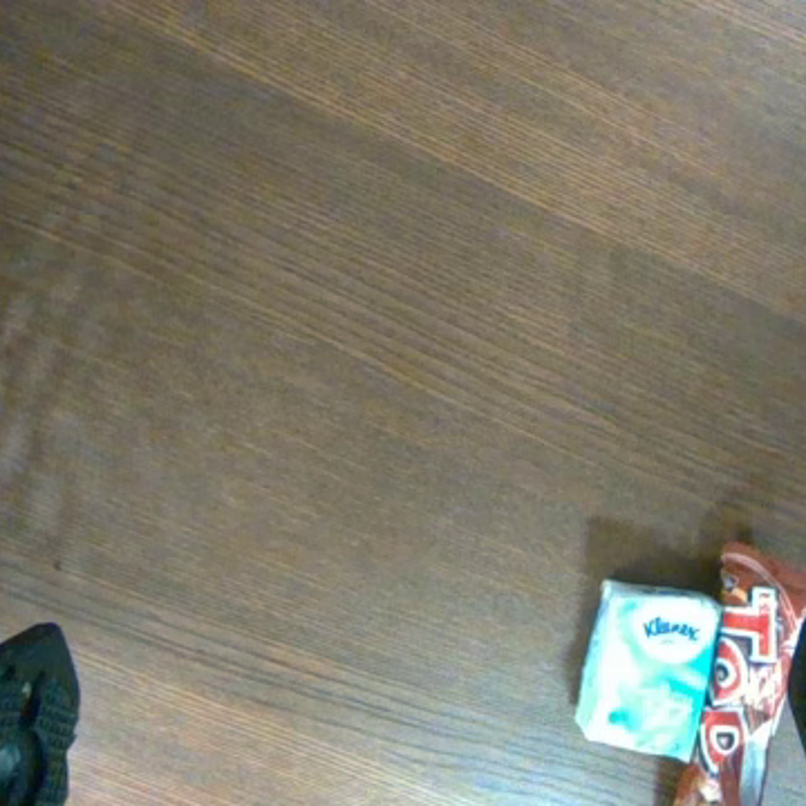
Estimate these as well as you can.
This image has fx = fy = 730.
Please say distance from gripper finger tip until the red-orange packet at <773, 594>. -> 29.0cm
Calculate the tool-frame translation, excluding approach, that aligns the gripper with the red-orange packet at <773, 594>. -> right 15.5cm, down 15.4cm
